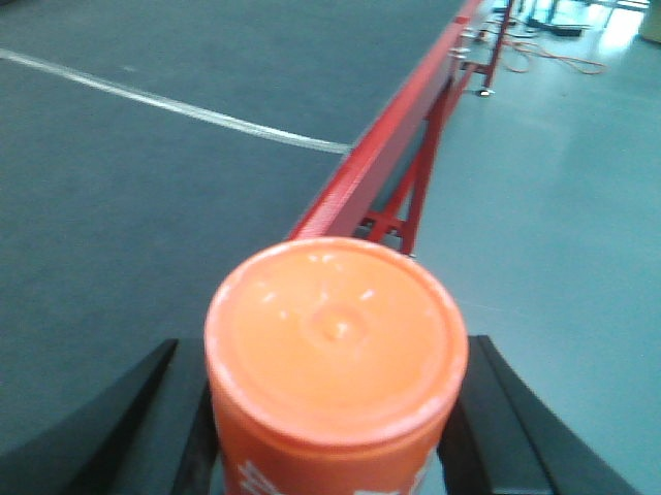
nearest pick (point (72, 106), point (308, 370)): Point (308, 370)
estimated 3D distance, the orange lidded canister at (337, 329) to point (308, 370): 0.4 inches
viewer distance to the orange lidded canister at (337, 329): 3.8 inches
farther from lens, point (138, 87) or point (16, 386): Point (138, 87)
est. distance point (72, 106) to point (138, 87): 4.2 inches
